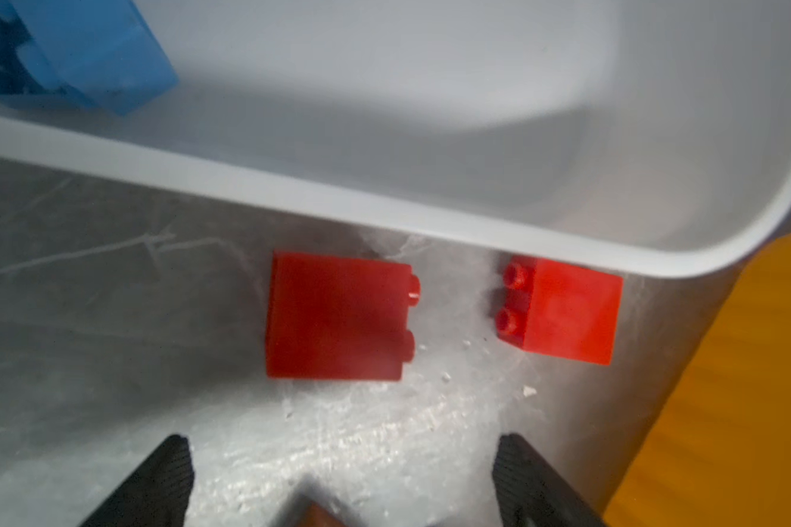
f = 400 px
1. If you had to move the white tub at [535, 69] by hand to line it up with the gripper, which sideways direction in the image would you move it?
left
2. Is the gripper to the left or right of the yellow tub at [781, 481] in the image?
left
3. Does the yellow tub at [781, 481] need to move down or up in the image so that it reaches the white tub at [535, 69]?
up
